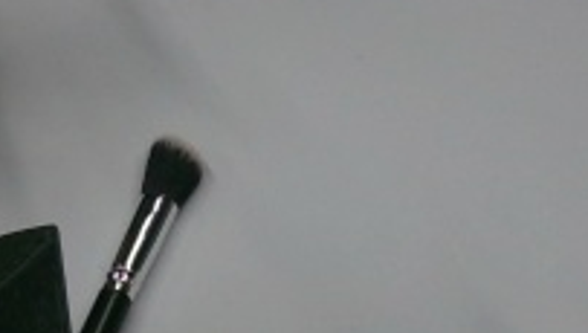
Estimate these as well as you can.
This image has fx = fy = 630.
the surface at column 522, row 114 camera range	0.309 meters
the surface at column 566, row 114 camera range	0.310 meters
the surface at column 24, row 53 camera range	0.330 meters
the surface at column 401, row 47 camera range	0.346 meters
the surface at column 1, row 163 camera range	0.273 meters
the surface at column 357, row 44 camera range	0.348 meters
